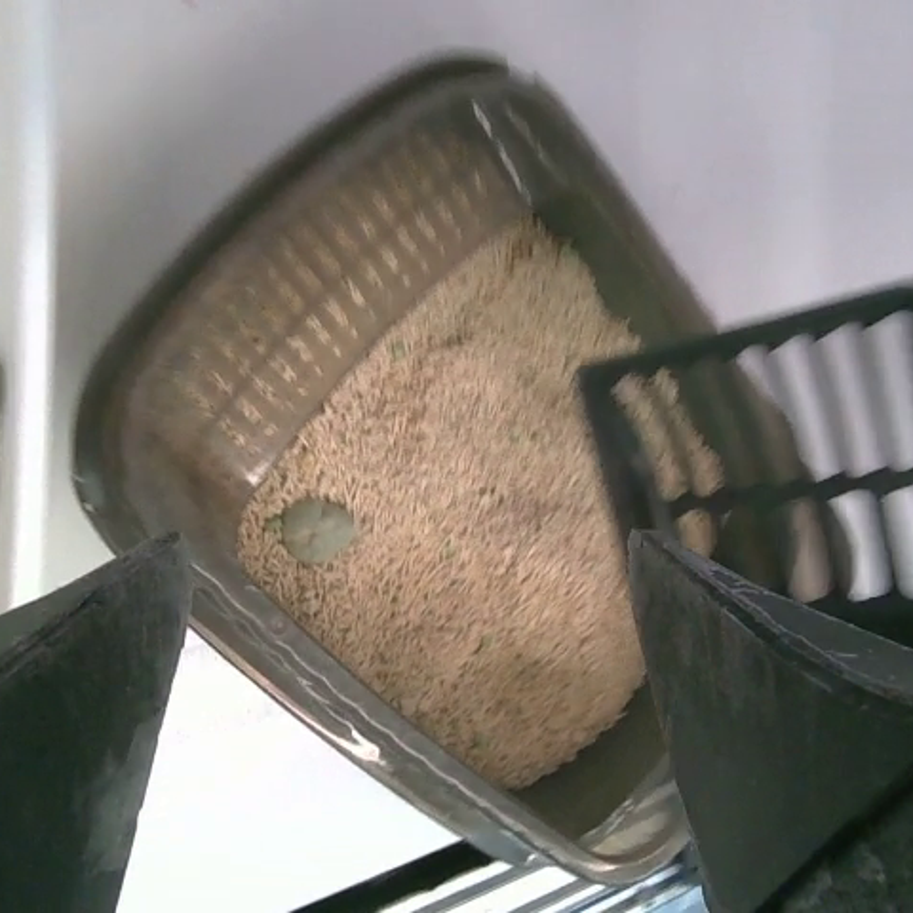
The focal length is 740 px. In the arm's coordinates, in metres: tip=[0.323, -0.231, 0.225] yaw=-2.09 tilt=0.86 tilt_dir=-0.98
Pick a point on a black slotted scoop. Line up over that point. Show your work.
Black slotted scoop: pixel (807, 546)
Where the gripper would land: (241, 467)
Gap right in the image ≈ 0.137 m
Gap up in the image ≈ -0.018 m
Image right, in the arm's axes = (cos(yaw), sin(yaw)) = (cos(-2.09), sin(-2.09)) = (-0.496, -0.868)
Image up, in the arm's axes = (-sin(yaw), cos(yaw)) = (0.868, -0.496)
Move = gap right * image right + gap up * image up = 0.137 * (-0.496, -0.868) + (-0.018) * (0.868, -0.496) = (-0.084, -0.110) m
New position = tip + move = (0.323, -0.231) + (-0.084, -0.110) = (0.239, -0.341) m
Distance to move = sqrt((-0.084)^2 + (-0.110)^2) = 0.138 m
Lined up to begin with (within 0.02 m)? 0.138 >= 0.02, so no
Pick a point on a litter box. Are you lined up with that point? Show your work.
Litter box: pixel (339, 238)
Where the gripper would land: (241, 467)
Gap right in the image ≈ 0.039 m
Gap up in the image ≈ 0.083 m
Image right, in the arm's axes = (cos(yaw), sin(yaw)) = (cos(-2.09), sin(-2.09)) = (-0.496, -0.868)
Image up, in the arm's axes = (-sin(yaw), cos(yaw)) = (0.868, -0.496)
Move = gap right * image right + gap up * image up = 0.039 * (-0.496, -0.868) + 0.083 * (0.868, -0.496) = (0.053, -0.075) m
New position = tip + move = (0.323, -0.231) + (0.053, -0.075) = (0.376, -0.306) m
Distance to move = sqrt(0.053^2 + (-0.075)^2) = 0.092 m
Lined up (within 0.02 m)? 0.092 >= 0.02, so no
